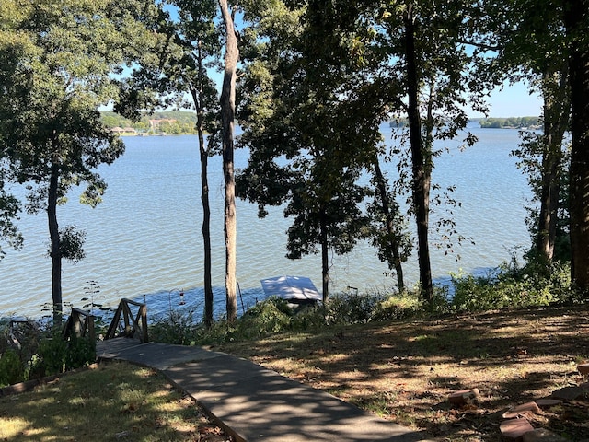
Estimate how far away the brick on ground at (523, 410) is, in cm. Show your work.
Edge pixels: (502, 415), (540, 408)
Actual size ≈ 29.0 cm
Size in pixels = √((540 − 502)² + (415 − 408)²) = 39 px
Focal length ≈ 460 px
Distance = focal length × actual size / size in pixels = 460 × 29.0 / 39 = 342.1 cm
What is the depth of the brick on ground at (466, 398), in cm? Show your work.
Edge pixels: (448, 401), (480, 394)
Actual size ≈ 28.5 cm
Size in pixels = √((480 − 448)² + (401 − 394)²) = 33 px
Distance = focal length × actual size / size in pixels = 460 × 28.5 / 33 = 397.3 cm
